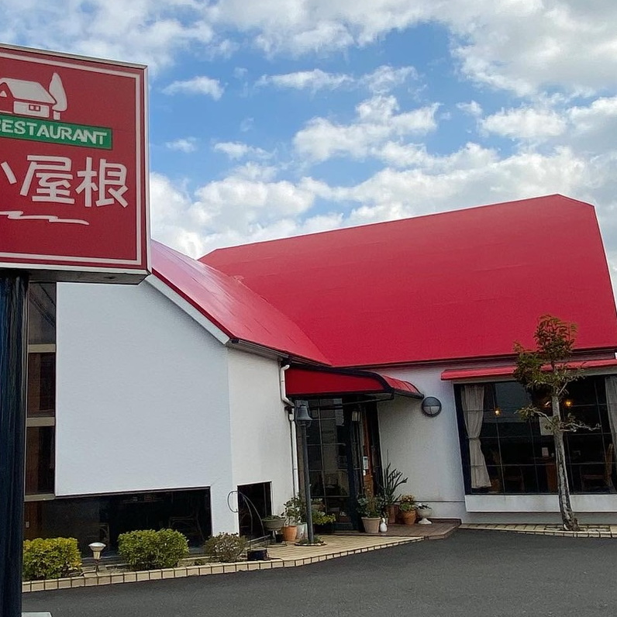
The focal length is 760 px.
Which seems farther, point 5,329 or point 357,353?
point 357,353

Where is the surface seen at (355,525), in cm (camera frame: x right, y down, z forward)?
(91, 430, 1577)

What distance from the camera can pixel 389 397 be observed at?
1644 cm

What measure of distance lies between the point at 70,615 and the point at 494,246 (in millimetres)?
14791

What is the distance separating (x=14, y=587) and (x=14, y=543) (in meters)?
0.29

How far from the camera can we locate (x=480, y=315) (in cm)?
1850

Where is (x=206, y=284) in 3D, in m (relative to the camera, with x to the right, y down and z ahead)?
(-2.22, -0.52, 16.50)

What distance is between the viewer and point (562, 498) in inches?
605

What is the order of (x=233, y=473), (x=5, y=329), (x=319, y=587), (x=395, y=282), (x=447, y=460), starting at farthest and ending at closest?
(x=395, y=282)
(x=447, y=460)
(x=233, y=473)
(x=319, y=587)
(x=5, y=329)

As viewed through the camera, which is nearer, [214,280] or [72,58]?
[72,58]

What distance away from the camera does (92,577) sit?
1102 cm

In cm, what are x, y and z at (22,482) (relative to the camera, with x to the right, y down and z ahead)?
(-209, 127, 553)

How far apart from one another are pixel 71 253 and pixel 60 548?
6.70 m

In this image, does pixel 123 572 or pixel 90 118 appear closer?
pixel 90 118

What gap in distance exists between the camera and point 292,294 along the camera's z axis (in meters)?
21.3

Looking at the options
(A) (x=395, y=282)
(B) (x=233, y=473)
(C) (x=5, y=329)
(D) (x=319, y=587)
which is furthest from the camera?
(A) (x=395, y=282)

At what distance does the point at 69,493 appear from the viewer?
12.2m

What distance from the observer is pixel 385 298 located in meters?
20.0

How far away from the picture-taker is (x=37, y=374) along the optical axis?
41.4 ft

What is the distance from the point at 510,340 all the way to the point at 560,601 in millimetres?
9167

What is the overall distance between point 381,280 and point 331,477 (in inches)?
252

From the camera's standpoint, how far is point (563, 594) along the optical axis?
30.7 feet

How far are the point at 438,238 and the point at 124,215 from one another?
1634 centimetres
